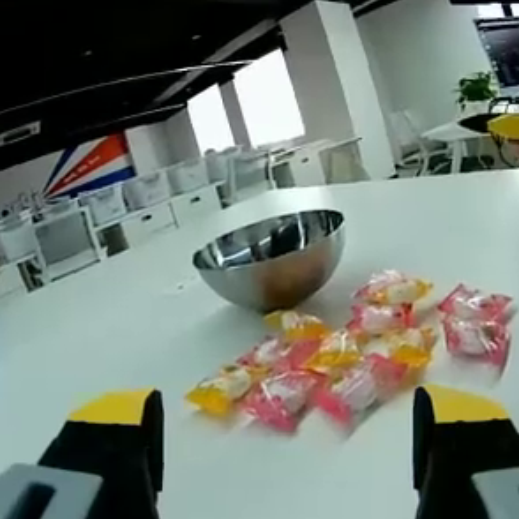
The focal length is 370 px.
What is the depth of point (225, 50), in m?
5.181
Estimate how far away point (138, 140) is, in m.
6.099
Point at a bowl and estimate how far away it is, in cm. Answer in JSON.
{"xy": [274, 262], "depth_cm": 37.7}
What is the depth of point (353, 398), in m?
0.244
